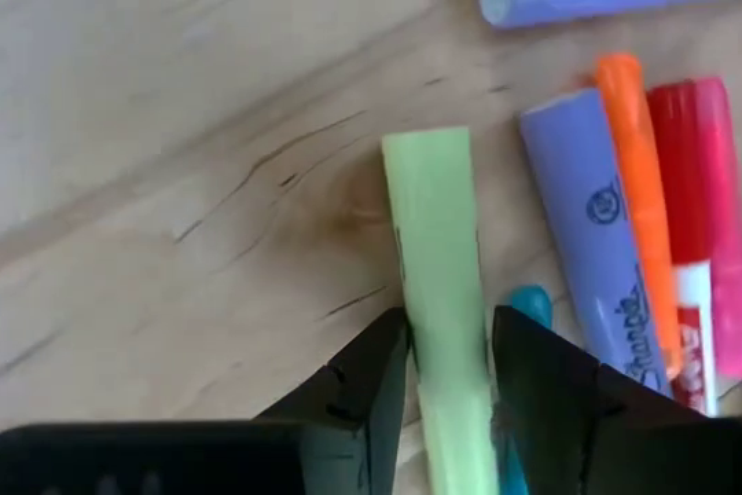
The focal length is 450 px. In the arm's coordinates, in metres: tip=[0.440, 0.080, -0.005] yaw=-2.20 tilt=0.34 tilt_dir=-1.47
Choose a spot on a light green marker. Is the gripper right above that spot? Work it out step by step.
Light green marker: pixel (432, 235)
Spot straight below the gripper: (454, 325)
Gap right in the image ≈ -0.009 m
Gap up in the image ≈ 0.023 m
Image right, in the arm's axes = (cos(yaw), sin(yaw)) = (cos(-2.20), sin(-2.20)) = (-0.589, -0.808)
Image up, in the arm's axes = (-sin(yaw), cos(yaw)) = (0.808, -0.589)
Move = gap right · image right + gap up · image up = -0.009 · (-0.589, -0.808) + 0.023 · (0.808, -0.589) = (0.024, -0.006) m
Target = tip + move = (0.440, 0.080) + (0.024, -0.006) = (0.464, 0.074) m
Distance to move = √(0.024² + (-0.006)²) = 0.025 m
Lined up (within 0.02 m)? 0.025 ≥ 0.02, so no
